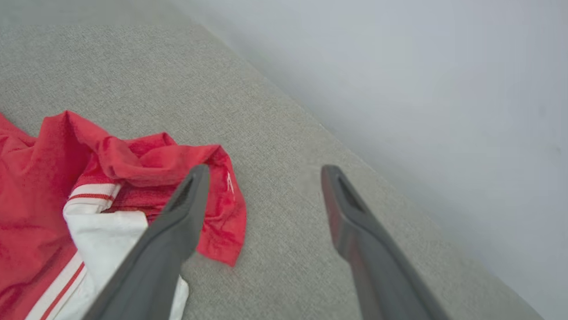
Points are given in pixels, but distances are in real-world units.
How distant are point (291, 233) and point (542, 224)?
41.5 centimetres

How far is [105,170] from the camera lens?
187 millimetres

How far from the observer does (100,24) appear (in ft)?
1.138

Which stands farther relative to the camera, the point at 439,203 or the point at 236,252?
the point at 439,203

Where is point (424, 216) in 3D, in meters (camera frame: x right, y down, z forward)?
(0.172, 0.069, 0.357)

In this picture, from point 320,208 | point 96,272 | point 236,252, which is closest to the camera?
point 96,272

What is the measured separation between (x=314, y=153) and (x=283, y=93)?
109 mm

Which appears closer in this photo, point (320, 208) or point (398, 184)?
point (320, 208)

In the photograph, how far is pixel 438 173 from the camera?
50.3 centimetres

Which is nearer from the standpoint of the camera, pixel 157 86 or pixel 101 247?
pixel 101 247

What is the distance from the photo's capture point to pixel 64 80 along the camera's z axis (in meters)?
0.288

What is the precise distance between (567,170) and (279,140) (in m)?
0.378

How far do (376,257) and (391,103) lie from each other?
1.475 feet

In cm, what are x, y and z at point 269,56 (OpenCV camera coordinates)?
(-3.0, -21.3, 57.9)

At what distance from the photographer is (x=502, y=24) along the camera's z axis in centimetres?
33.1

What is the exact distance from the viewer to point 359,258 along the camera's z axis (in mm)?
78

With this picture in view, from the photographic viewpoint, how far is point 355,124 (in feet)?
1.804

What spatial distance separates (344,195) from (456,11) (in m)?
0.373

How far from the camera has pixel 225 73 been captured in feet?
1.228

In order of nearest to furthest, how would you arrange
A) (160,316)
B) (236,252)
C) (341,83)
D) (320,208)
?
(160,316) → (236,252) → (320,208) → (341,83)

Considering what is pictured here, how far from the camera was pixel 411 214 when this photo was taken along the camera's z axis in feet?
1.147

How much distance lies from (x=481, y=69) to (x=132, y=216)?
432 millimetres

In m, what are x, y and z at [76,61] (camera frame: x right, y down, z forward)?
(-0.240, -0.114, 0.305)
